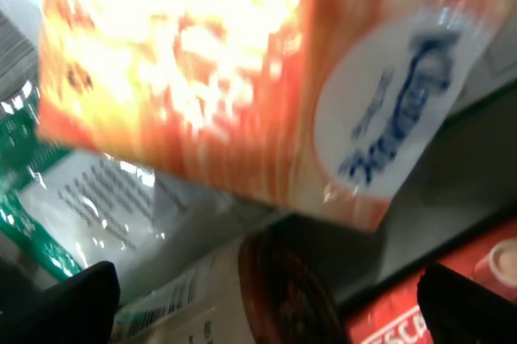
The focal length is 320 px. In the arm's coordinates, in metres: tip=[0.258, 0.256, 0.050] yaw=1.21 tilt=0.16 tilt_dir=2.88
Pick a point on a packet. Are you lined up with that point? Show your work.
Packet: pixel (273, 94)
Going straight down, the gripper lands at: (262, 280)
Gap right in the image: about 0.002 m
Gap up in the image: about 0.056 m
Image right, in the arm's axes = (cos(yaw), sin(yaw)) = (cos(1.21), sin(1.21)) = (0.353, 0.936)
Image up, in the arm's axes = (-sin(yaw), cos(yaw)) = (-0.936, 0.353)
Move = gap right * image right + gap up * image up = 0.002 * (0.353, 0.936) + 0.056 * (-0.936, 0.353) = (-0.052, 0.022) m
Goal = tip + move = (0.258, 0.256) + (-0.052, 0.022) = (0.206, 0.278) m
Distance to move = sqrt((-0.052)^2 + 0.022^2) = 0.056 m
Lined up (within 0.02 m)? 0.056 >= 0.02, so no
